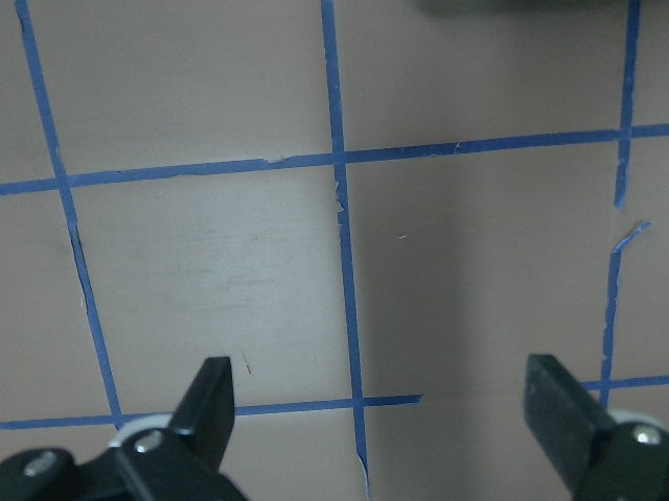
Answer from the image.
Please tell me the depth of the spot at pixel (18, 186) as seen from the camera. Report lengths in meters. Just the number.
0.422

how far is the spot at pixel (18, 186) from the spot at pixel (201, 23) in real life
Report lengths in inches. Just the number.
8.4

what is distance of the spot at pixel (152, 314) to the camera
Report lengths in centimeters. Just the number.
45.4

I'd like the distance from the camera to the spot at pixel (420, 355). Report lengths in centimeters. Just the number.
46.6

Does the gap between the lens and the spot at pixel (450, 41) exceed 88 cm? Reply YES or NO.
NO

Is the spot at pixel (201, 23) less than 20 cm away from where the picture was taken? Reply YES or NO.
NO

